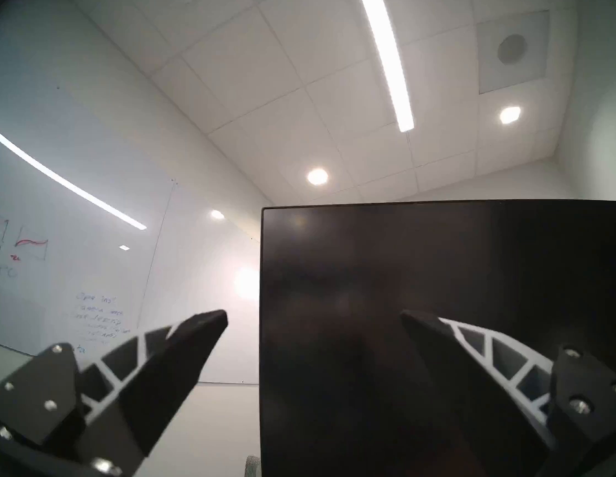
1. Work out how far the surface at 281,86 is from the camera's viewpoint.
Its depth is about 1.83 meters.
2. Looking from the camera, how much further away is the surface at 551,163 than the surface at 453,388?
Depth difference is 2.26 meters.
3. Range to the surface at 234,258?
2.19 meters from the camera.
4. How far does the surface at 365,60 lie from the point of view of this shot?
Estimated at 1.68 meters.
5. Which of the surface at 184,468 and the surface at 155,134 is the camera farther from?
That's the surface at 155,134.
6. Estimate the true distance between the surface at 551,163 and the surface at 453,388.
About 3.44 meters apart.
